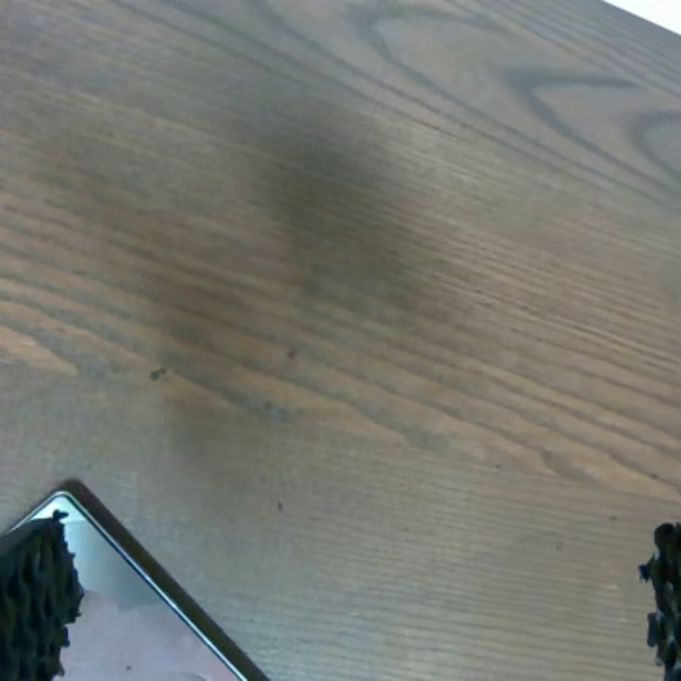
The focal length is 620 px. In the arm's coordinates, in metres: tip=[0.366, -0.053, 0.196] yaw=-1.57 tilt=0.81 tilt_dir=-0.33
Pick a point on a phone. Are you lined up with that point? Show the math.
Phone: pixel (144, 632)
Where the gripper would land if lowered straight down: (232, 538)
Gap right in the picture ~ -0.034 m
Gap up in the picture ~ -0.039 m
Picture right, in the arm's axes = (cos(yaw), sin(yaw)) = (cos(-1.57), sin(-1.57)) = (0.001, -1.000)
Picture up, in the arm's axes = (-sin(yaw), cos(yaw)) = (1.000, 0.001)
Move = gap right * picture right + gap up * picture up = -0.034 * (0.001, -1.000) + (-0.039) * (1.000, 0.001) = (-0.039, 0.034) m
New position = tip + move = (0.366, -0.053) + (-0.039, 0.034) = (0.327, -0.019) m
Distance to move = sqrt((-0.039)**2 + 0.034**2) = 0.052 m
Lined up (within 0.02 m)? 0.052 >= 0.02, so no
